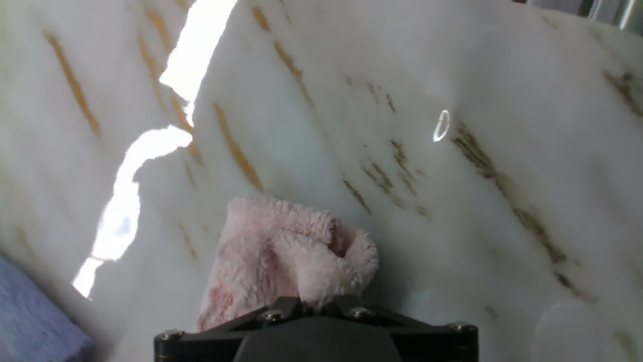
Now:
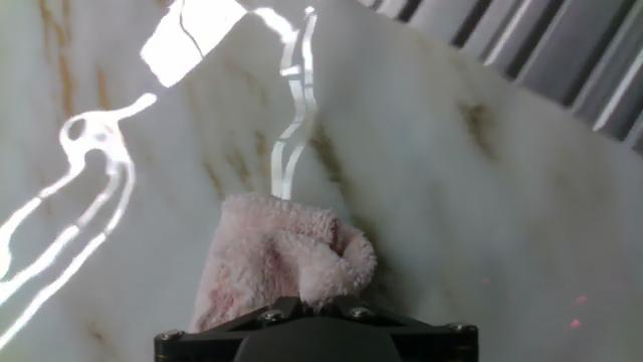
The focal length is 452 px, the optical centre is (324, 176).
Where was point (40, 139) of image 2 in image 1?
[172, 185]
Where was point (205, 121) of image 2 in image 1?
[336, 138]
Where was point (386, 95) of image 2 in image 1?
[524, 78]
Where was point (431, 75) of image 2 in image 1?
[569, 50]
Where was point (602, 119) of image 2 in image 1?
out of view
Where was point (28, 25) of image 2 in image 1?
[137, 74]
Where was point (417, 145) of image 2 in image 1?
[569, 125]
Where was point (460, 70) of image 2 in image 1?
[599, 40]
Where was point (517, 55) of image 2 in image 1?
out of view
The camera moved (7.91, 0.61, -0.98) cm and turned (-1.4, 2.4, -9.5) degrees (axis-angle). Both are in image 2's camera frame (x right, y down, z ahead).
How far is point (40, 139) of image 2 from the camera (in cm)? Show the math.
Same point in image 1: (172, 185)
Lens distortion: small
Corrected for the turn = (172, 185) rotated by (1.4, -2.4, 9.5) degrees = (152, 147)
Shift in x = 152 - 40 = 112 px
Pixels from centre = 152 - 324 = -172 px
Depth = (focal length × move right - pixels from centre × move ahead) / shift = (452 × 7.91 - (-172) × (-0.98)) / 112 = (3575.32 - 168.56) / 112 = 3406.76 / 112 = 30.4 cm
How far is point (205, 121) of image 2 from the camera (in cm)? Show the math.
Same point in image 1: (336, 138)
Lens distortion: small
Corrected for the turn = (336, 138) rotated by (1.4, -2.4, 9.5) degrees = (324, 128)
Shift in x = 324 - 205 = 119 px
Pixels from centre = 324 - 324 = 0 px
Depth = (focal length × move right - pixels from centre × move ahead) / shift = (452 × 7.91 - 0 × (-0.98)) / 119 = (3575.32 - 0) / 119 = 3575.32 / 119 = 30.0 cm
